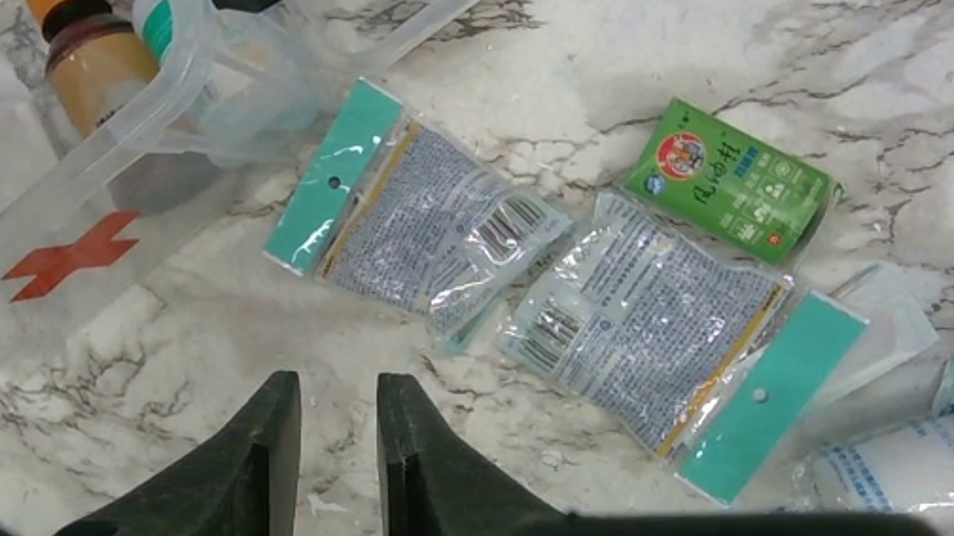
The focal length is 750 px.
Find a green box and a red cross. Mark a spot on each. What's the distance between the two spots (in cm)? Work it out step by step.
Green box: at (706, 173), depth ≈ 24.1 cm
Red cross: at (97, 249), depth ≈ 27.2 cm
Offset in the image plane ≈ 21.0 cm
Depth offset = 27.2 − 24.1 = 3.1 cm
Straight-line distance = √(offset in the image plane² + depth offset²) = √(21.0² + 3.1²) = 21.2 cm
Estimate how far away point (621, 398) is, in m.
0.27
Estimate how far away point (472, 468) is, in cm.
9.5
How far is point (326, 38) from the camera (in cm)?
29.8
